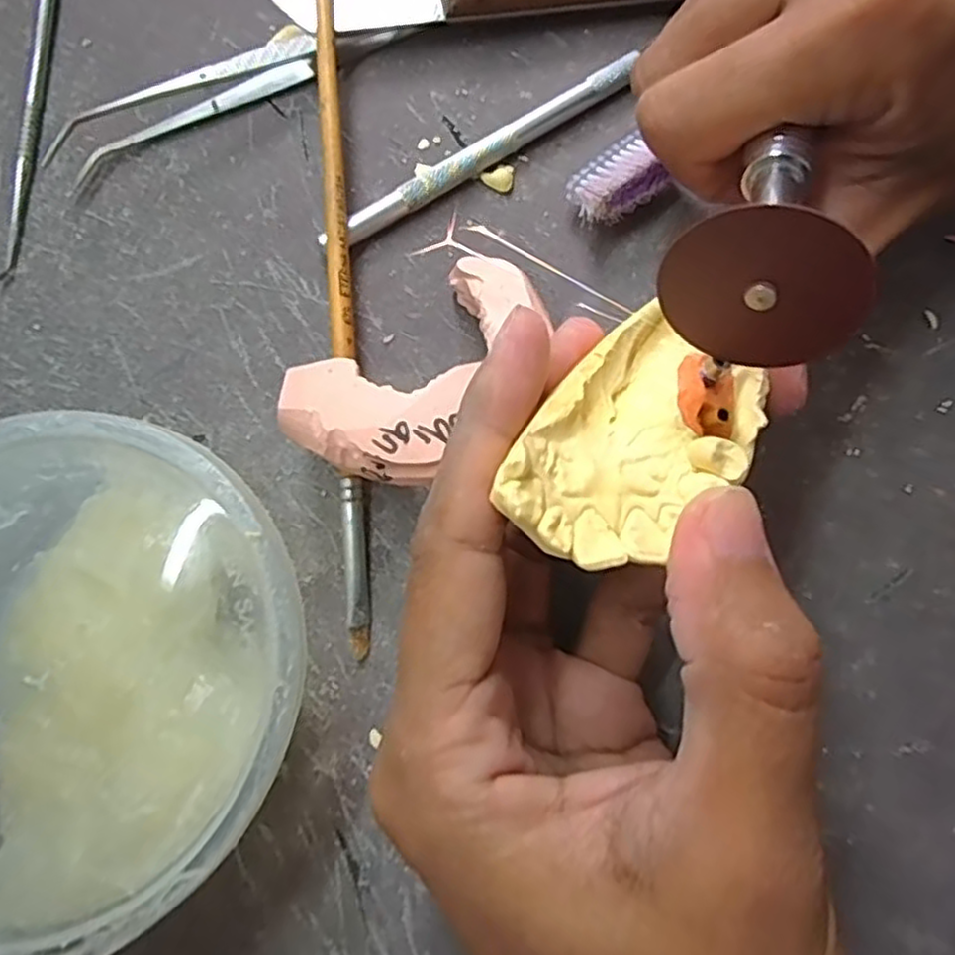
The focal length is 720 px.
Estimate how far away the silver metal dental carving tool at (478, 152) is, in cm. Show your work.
Edges: (349, 229), (632, 71)
Physical size across the view ≈ 9.9 cm
Size in the image = √((632 - 349)² + (229 - 71)²) = 324 px
Distance = focal length × physical size / size in the image = 720 × 9.9 / 324 = 22.0 cm
